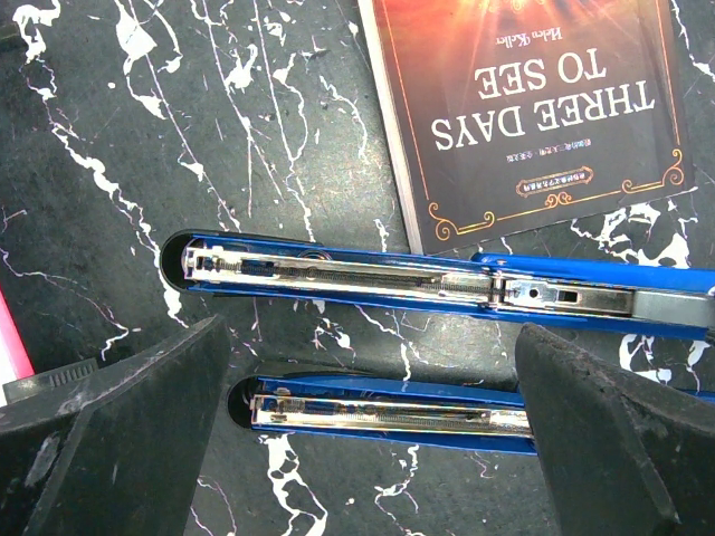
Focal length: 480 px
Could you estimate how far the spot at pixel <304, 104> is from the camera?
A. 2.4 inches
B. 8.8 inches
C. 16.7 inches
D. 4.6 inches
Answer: B
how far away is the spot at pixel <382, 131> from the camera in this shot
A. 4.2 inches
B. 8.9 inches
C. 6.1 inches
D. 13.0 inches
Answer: B
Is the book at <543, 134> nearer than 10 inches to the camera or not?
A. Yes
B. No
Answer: A
